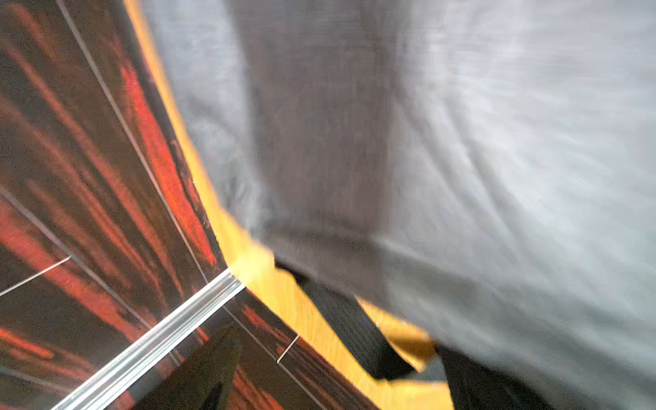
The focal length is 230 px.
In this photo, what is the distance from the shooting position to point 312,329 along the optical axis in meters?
0.330

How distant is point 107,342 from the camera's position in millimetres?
378

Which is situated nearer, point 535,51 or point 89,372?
point 535,51

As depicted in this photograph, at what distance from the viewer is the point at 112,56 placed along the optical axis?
238 mm

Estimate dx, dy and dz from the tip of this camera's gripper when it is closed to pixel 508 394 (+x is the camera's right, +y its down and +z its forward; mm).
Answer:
(44, -6, -38)

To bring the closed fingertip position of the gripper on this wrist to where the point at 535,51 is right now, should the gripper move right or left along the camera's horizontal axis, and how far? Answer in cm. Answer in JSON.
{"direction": "right", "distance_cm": 5.5}

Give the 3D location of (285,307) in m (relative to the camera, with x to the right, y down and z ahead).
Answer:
(-0.072, 0.147, 0.354)

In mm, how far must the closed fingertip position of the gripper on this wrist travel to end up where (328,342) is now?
254

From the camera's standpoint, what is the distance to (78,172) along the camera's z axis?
0.258 m

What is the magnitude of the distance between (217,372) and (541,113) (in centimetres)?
13.5

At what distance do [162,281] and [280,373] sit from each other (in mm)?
270

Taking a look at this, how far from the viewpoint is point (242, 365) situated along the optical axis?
450 mm

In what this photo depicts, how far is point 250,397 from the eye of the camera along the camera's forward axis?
0.416m

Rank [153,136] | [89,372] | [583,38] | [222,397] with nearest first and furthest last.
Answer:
[583,38] → [222,397] → [153,136] → [89,372]

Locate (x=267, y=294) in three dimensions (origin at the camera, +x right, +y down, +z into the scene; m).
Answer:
(-0.107, 0.138, 0.382)

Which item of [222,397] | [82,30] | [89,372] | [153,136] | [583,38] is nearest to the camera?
[583,38]

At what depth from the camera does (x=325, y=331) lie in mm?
299

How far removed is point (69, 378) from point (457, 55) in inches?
24.08

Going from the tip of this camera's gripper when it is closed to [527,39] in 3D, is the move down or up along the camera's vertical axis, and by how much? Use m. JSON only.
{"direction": "up", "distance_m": 0.093}

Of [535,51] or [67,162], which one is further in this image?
[67,162]

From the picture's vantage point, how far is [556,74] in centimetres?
6.2

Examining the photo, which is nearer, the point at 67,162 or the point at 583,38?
the point at 583,38

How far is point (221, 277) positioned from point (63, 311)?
0.232m

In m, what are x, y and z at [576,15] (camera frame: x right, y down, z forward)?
(0.059, -0.043, 0.056)

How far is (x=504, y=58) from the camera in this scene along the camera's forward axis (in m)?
0.066

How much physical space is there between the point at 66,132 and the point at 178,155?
0.110 m

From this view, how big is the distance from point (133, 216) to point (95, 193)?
0.181ft
